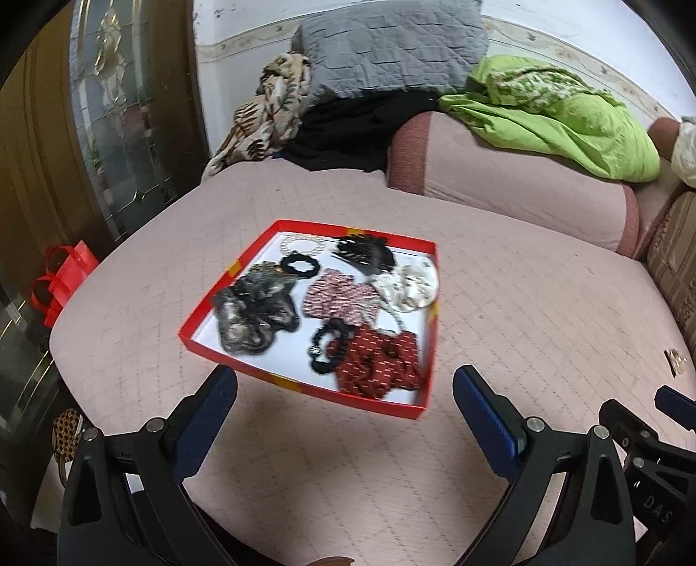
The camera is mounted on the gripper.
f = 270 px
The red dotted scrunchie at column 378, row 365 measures 7 cm across.
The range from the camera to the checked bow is 29 cm.
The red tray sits 31 cm from the camera.
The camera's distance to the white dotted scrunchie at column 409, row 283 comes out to 29 cm.
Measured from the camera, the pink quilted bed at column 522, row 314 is 32 cm away.
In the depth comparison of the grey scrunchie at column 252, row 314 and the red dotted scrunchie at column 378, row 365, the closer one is the red dotted scrunchie.
